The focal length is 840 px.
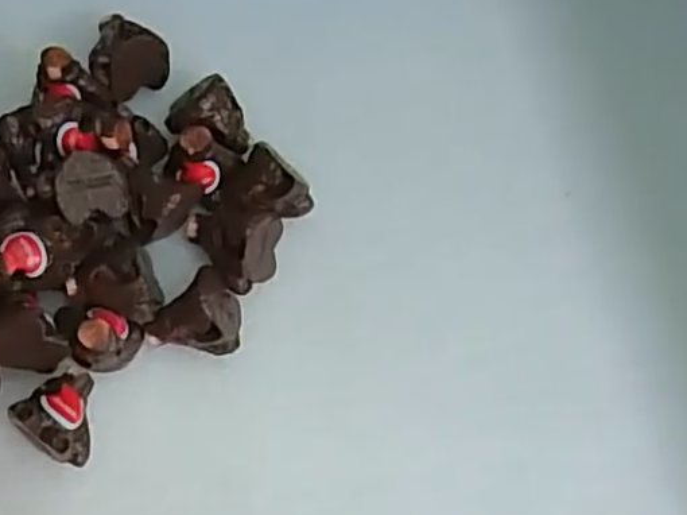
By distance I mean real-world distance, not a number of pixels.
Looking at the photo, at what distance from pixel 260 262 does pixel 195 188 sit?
0.026m

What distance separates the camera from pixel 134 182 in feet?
0.700

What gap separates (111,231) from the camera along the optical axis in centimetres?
21.2

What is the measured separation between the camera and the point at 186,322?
0.210 m

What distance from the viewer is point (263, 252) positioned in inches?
8.75

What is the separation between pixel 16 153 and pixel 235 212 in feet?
0.196

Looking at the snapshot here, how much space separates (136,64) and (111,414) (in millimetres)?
97

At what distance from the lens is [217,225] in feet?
0.731

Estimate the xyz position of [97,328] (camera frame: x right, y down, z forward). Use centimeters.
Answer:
(-6.0, 1.7, 19.6)

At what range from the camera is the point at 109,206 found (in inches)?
8.17

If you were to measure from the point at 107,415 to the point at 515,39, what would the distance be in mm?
200

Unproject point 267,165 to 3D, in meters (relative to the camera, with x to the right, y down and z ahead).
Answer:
(-0.021, -0.024, 0.225)

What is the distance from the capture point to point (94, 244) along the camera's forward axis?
0.212 meters

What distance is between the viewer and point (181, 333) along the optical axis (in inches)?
8.31

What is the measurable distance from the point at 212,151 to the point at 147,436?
0.255 ft

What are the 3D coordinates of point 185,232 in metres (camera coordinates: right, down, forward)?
(-0.044, -0.007, 0.227)

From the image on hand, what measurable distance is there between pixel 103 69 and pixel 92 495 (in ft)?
0.379

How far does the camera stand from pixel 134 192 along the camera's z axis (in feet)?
0.696
